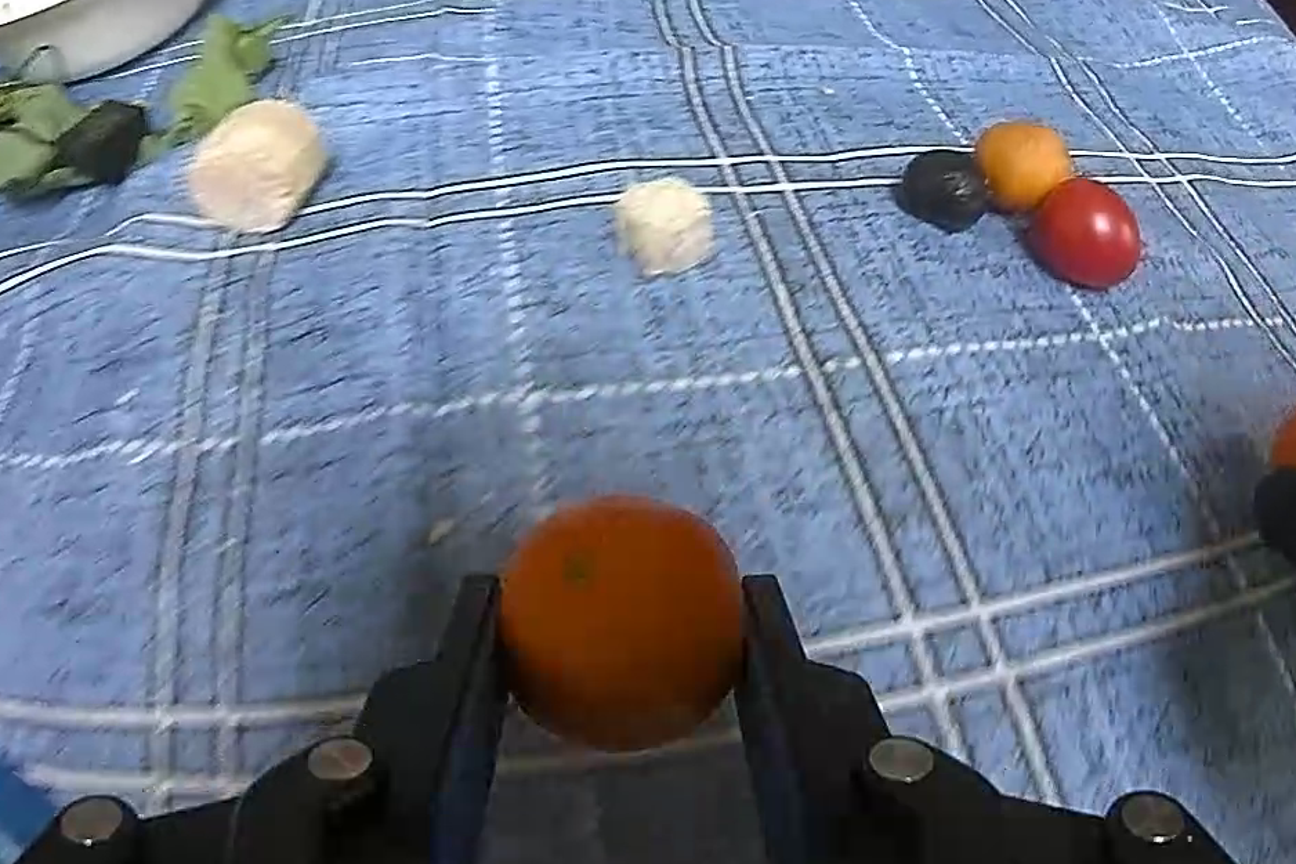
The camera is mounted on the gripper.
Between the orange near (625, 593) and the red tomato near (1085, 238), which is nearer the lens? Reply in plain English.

Out of the red tomato near (1085, 238) and the orange near (625, 593), closest to the camera is the orange.

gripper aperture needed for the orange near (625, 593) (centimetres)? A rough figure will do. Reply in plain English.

The true width of the orange near (625, 593) is 3 cm.

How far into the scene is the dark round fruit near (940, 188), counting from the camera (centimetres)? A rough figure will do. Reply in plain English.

From where the picture was taken, the dark round fruit near (940, 188) is about 21 cm away.

